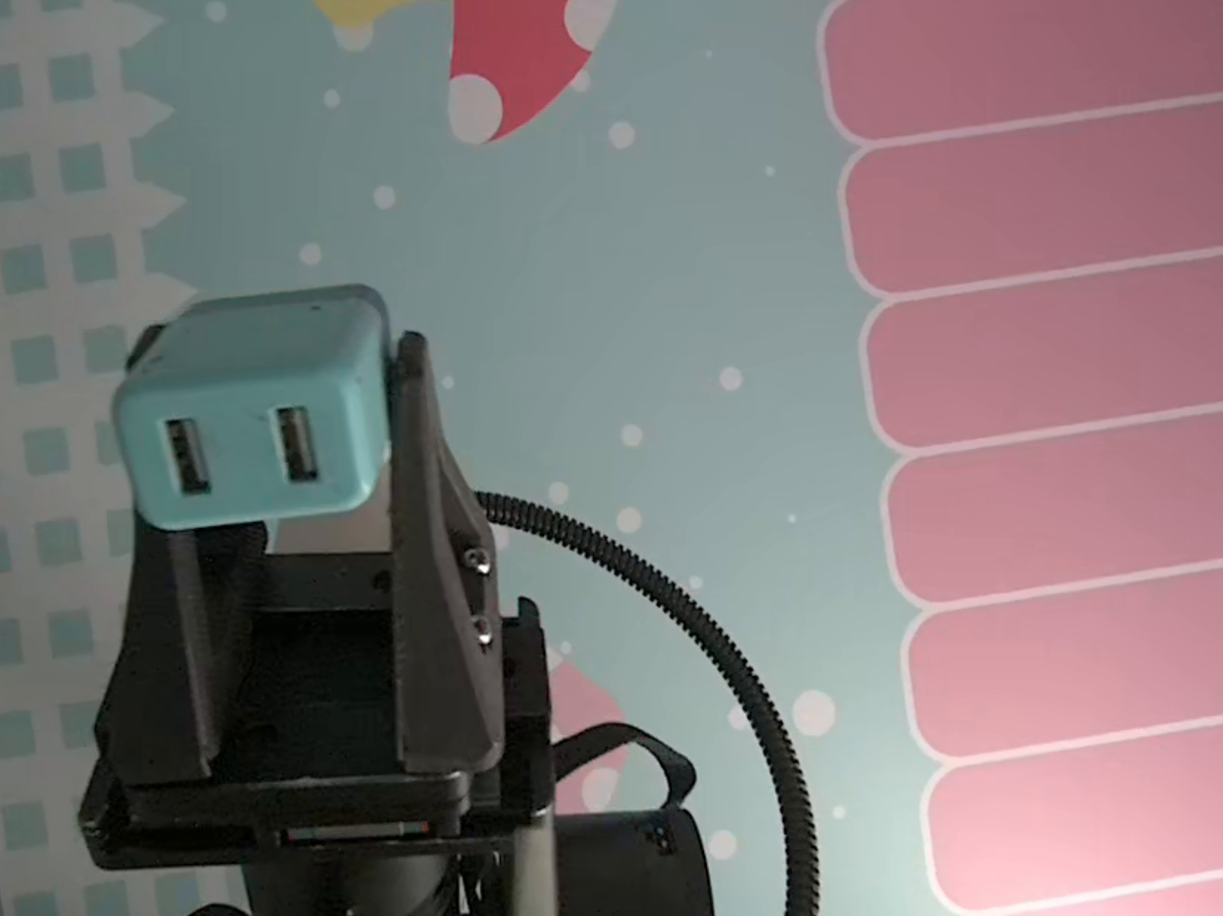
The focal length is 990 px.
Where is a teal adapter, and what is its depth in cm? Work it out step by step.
Location: (249, 402)
Endpoints: (114, 423), (385, 394)
Apparent size = √((385 - 114)² + (423 - 394)²) = 273 px
Actual size ≈ 4.4 cm
Distance from the camera = focal length × actual size / apparent size = 990 × 4.4 / 273 = 16.0 cm
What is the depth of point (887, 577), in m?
0.704
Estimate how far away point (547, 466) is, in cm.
70.3
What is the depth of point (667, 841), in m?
0.291
